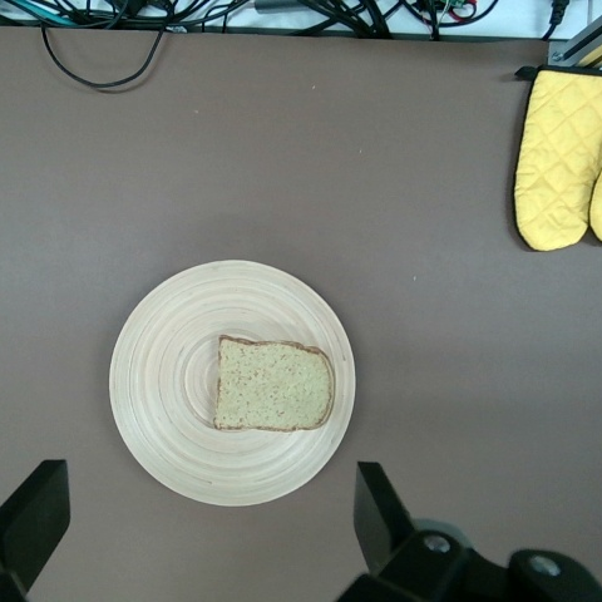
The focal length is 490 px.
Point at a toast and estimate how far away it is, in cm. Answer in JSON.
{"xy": [274, 384], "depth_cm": 59.9}
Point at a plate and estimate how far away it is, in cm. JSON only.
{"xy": [163, 376], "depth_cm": 61.7}
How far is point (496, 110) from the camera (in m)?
0.633
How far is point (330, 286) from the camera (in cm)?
63.9
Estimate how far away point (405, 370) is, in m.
0.639
